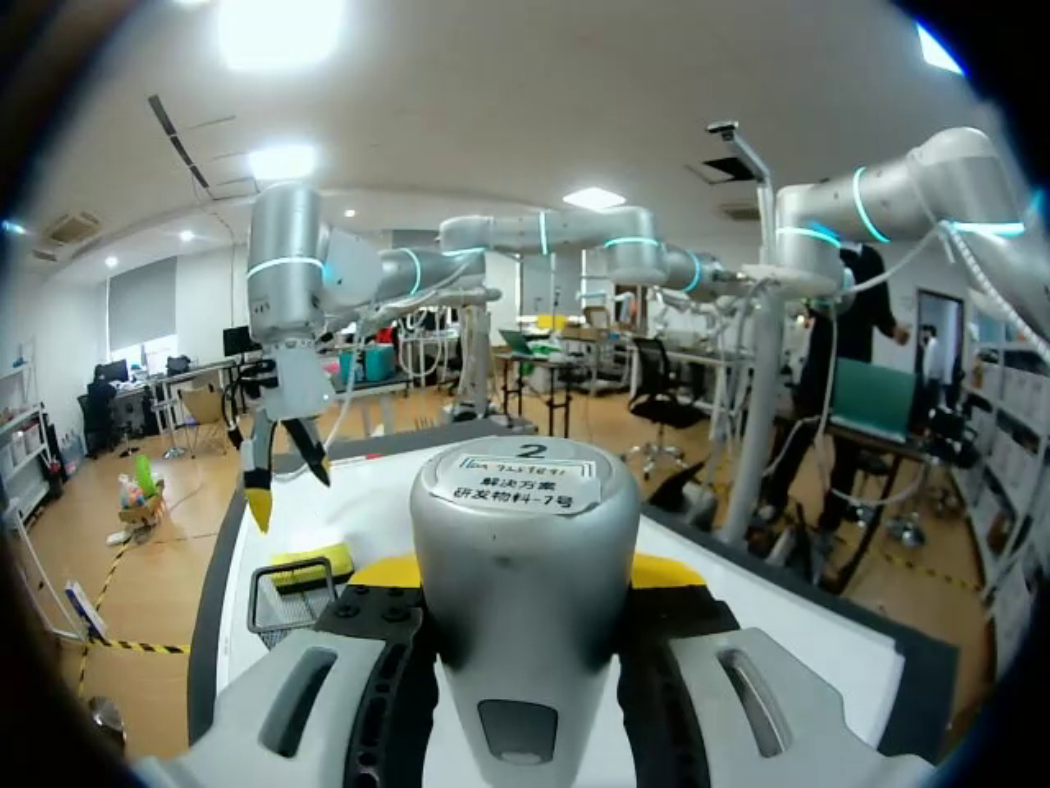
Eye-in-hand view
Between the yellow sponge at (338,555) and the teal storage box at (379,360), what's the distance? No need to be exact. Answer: 1392 mm
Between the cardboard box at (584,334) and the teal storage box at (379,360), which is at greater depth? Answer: the cardboard box
